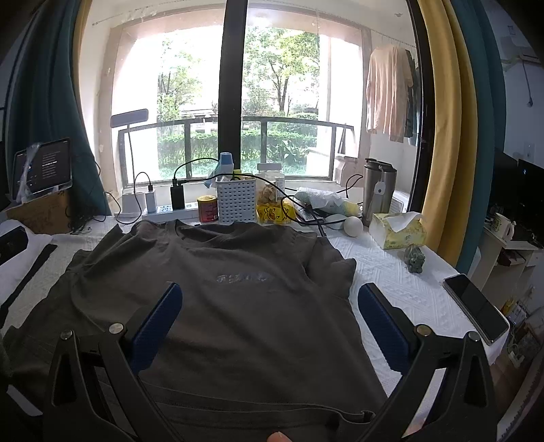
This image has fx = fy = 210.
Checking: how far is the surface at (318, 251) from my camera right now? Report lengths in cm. Approximately 37.7 centimetres.
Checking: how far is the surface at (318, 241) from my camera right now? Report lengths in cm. Approximately 41.1 centimetres.
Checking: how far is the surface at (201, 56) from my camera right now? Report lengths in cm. Approximately 139.3 centimetres.
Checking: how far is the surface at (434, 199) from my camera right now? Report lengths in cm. Approximately 51.8 centimetres.
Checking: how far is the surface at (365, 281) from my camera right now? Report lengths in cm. Approximately 30.8 centimetres.
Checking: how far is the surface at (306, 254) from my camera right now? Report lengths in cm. Approximately 36.7 centimetres.
